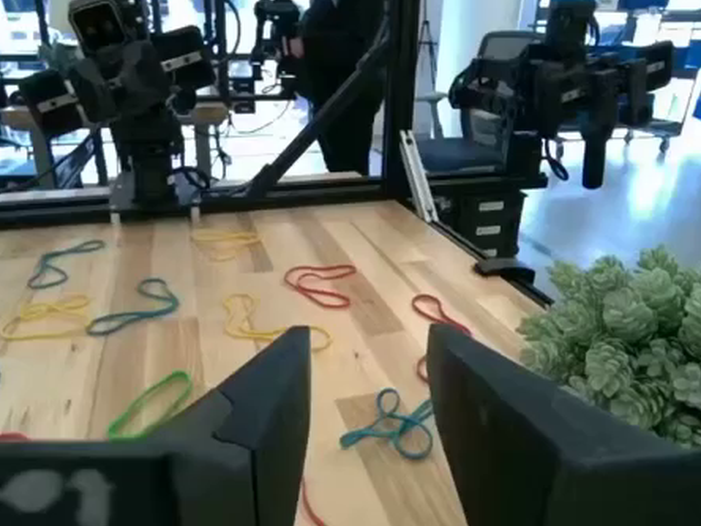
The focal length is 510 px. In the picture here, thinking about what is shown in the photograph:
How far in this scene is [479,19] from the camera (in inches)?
144.40

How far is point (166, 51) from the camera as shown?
51.9cm

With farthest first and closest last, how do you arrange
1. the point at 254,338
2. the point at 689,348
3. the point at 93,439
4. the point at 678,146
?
the point at 678,146 > the point at 254,338 > the point at 93,439 > the point at 689,348

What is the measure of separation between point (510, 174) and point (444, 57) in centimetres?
313.6

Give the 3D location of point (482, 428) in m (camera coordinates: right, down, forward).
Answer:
(0.020, 0.026, 0.080)

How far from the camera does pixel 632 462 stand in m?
0.048

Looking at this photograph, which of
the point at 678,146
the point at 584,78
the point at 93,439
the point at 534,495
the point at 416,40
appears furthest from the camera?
the point at 678,146

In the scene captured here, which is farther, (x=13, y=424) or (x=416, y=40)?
(x=416, y=40)

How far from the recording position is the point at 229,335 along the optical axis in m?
0.438

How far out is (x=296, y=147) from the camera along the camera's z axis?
73.7 cm

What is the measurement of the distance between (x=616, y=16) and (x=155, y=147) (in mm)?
4987

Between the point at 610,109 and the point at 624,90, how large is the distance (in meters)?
0.036

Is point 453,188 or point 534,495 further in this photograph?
point 453,188

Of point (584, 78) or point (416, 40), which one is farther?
point (584, 78)

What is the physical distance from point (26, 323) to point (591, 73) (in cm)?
82.2

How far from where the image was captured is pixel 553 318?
28.1 cm

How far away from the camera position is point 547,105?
32.01 inches

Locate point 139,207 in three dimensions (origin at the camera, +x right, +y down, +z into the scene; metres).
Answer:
(-0.288, -0.076, 0.685)

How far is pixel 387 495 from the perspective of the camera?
0.292 metres

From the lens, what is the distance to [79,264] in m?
0.562

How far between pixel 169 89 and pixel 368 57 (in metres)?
0.319

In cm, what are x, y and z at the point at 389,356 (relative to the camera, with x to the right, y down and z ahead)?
(3.1, 7.6, 41.9)
